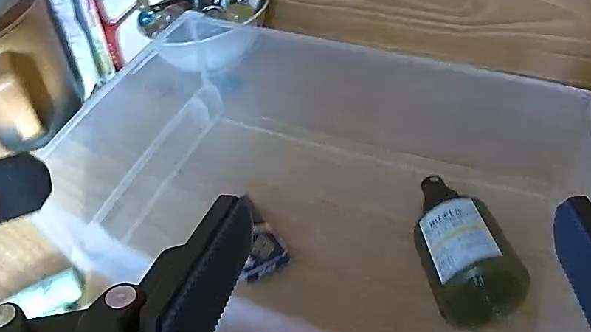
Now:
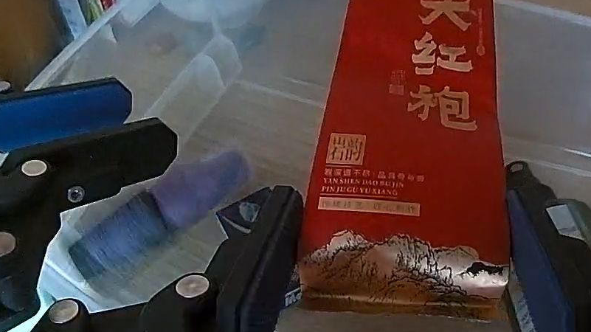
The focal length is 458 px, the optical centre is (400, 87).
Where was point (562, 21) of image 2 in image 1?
[457, 71]
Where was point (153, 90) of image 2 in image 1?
[156, 126]
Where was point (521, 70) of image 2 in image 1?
[431, 108]
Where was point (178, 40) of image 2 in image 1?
[175, 87]
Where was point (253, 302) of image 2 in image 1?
on the gripper
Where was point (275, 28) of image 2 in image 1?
[251, 79]
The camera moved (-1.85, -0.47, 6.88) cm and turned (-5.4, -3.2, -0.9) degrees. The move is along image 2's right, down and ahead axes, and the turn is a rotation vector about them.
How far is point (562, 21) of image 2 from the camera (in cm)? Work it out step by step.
In image 1: (457, 71)
Lens distortion: too large to triangulate
Depth by eye ≈ 16.4 cm
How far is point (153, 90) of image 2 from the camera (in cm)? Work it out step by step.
In image 1: (156, 126)
Lens distortion: too large to triangulate
Depth by eye ≈ 19.6 cm
